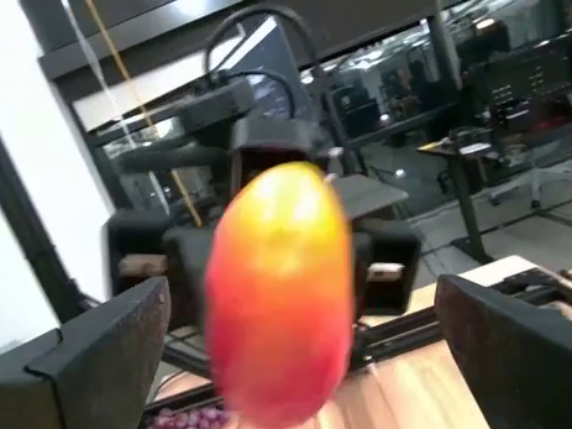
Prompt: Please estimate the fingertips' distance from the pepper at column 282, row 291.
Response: I estimate 0.008 metres.

